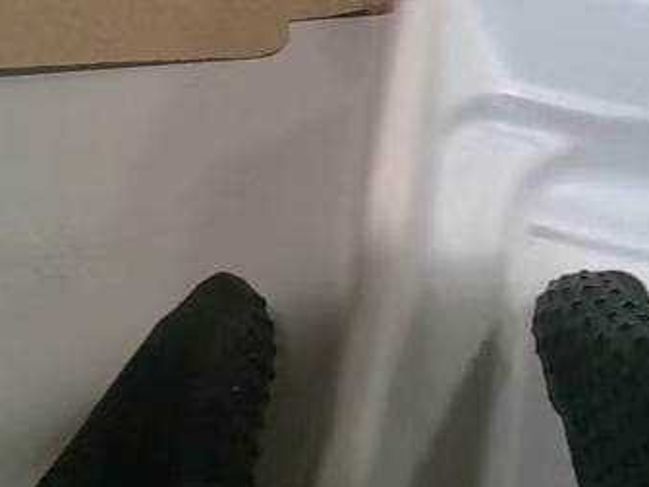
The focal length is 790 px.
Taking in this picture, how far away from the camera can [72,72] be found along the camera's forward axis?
14.9cm

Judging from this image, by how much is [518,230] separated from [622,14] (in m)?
0.037

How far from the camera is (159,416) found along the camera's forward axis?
0.072 metres

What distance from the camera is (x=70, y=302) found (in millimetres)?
126

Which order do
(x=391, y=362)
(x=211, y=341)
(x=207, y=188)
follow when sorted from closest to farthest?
(x=211, y=341)
(x=391, y=362)
(x=207, y=188)

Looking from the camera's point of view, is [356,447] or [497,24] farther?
[497,24]

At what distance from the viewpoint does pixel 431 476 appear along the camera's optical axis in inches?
3.96

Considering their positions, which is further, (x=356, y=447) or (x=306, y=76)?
(x=306, y=76)

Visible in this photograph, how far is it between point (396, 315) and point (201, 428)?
0.043 m

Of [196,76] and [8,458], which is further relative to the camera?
[196,76]

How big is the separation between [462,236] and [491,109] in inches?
0.86

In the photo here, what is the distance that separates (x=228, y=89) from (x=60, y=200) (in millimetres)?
36

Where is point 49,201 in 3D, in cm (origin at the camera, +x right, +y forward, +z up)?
(-4.7, 13.5, 0.7)

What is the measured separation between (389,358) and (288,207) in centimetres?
3.5

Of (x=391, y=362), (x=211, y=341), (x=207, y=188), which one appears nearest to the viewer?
(x=211, y=341)

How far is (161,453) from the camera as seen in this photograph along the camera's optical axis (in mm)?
69

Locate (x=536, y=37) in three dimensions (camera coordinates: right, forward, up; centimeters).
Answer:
(3.3, 12.1, 3.2)

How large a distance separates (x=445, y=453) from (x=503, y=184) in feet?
0.149

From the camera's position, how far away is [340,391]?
101 mm

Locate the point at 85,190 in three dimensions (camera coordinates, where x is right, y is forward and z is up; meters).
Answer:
(-0.041, 0.136, 0.009)

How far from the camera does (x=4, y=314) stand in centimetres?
12.5

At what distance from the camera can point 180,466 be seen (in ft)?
0.223

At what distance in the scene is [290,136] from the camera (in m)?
0.139
